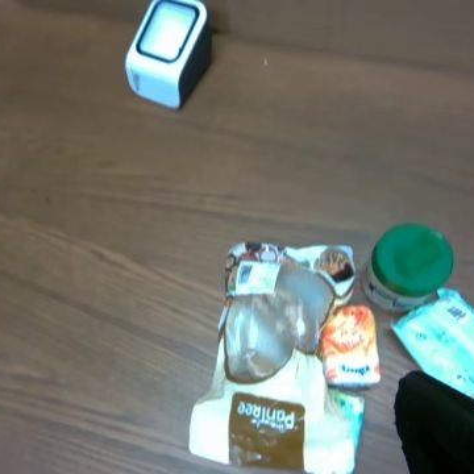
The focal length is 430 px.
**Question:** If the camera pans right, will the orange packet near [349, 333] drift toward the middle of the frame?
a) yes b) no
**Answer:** a

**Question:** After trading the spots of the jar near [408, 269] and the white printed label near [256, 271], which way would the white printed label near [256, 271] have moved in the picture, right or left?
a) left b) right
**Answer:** b

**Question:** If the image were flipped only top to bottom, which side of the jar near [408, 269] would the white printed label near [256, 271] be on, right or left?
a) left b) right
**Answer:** a

